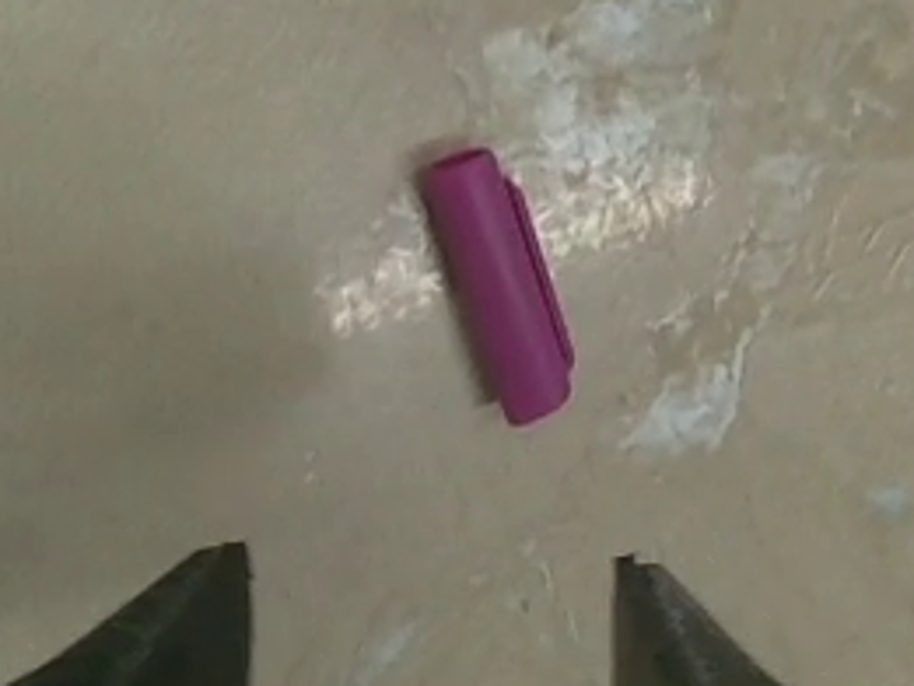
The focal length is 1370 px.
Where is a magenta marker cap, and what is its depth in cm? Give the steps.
Pixel: (478, 215)
Endpoints: (458, 156), (544, 415)
Size in pixels = sqrt((544 - 458)^2 + (415 - 156)^2) = 273 px
Physical size ≈ 4.2 cm
Depth = focal length * physical size / size in pixels = 1370 * 4.2 / 273 = 21.1 cm
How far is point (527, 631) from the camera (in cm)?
23.2
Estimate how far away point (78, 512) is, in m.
0.200
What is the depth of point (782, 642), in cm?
25.2
